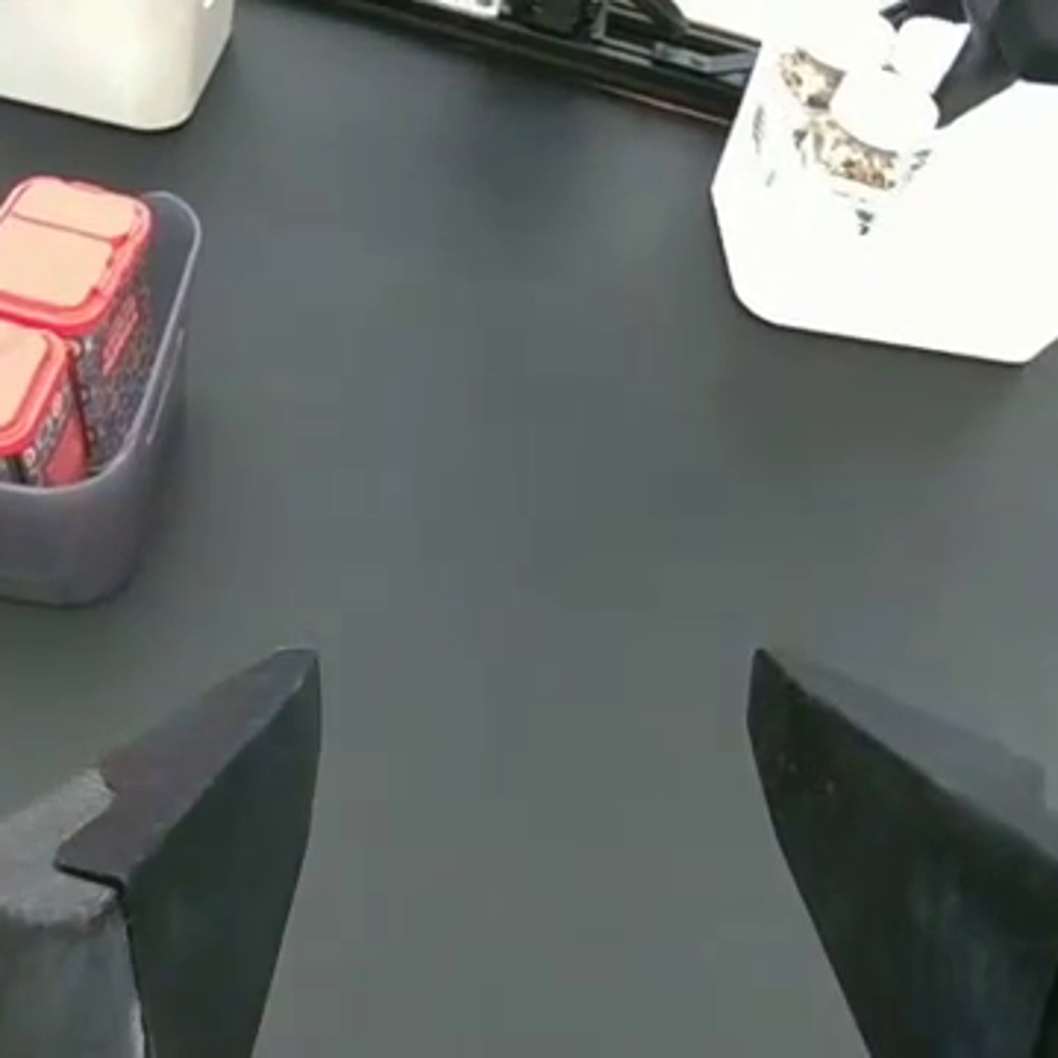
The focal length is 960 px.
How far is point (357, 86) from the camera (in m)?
0.542
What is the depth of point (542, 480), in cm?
41.1
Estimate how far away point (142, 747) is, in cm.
8.0
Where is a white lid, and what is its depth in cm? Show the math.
Pixel: (883, 107)
Edge pixels: (840, 83), (927, 138)
Size in pixels = √((927 - 840)² + (138 - 83)²) = 103 px
Actual size ≈ 4.7 cm
Distance from the camera = focal length · actual size / size in pixels = 960 · 4.7 / 103 = 43.8 cm
